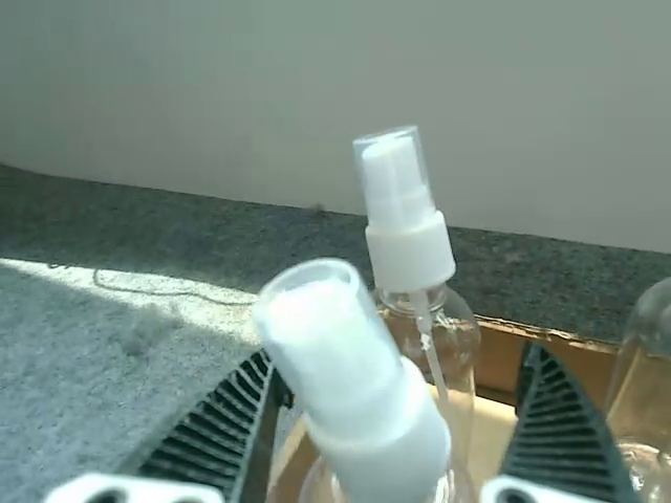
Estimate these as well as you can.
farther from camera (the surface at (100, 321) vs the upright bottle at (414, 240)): surface at (100, 321)
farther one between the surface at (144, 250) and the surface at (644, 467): surface at (144, 250)
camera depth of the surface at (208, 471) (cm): 8.2
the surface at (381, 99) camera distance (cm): 32.0
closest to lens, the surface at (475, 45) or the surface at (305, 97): surface at (475, 45)
